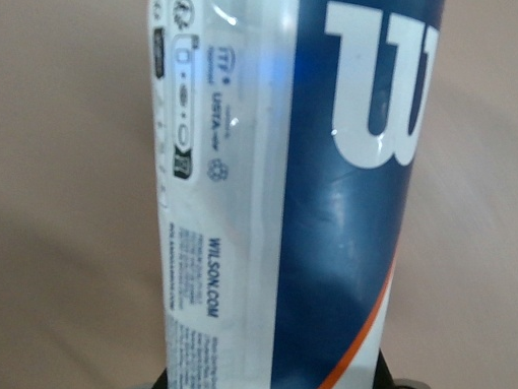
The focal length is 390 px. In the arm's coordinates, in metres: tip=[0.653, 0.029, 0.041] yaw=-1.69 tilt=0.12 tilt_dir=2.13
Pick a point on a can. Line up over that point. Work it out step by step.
Can: at (294, 200)
Going straight down, the gripper lands at: (292, 311)
Gap right in the picture ≈ 0.015 m
Gap up in the picture ≈ 0.076 m
Picture right, in the arm's axes = (cos(yaw), sin(yaw)) = (cos(-1.69), sin(-1.69)) = (-0.119, -0.993)
Picture up, in the arm's axes = (-sin(yaw), cos(yaw)) = (0.993, -0.119)
Move = gap right × picture right + gap up × picture up = 0.015 × (-0.119, -0.993) + 0.076 × (0.993, -0.119) = (0.074, -0.024) m
Goal = tip + move = (0.653, 0.029) + (0.074, -0.024) = (0.727, 0.005) m
Length of the move = √(0.074² + (-0.024)²) = 0.078 m
Already lined up (within 0.02 m)? 0.078 ≥ 0.02, so no
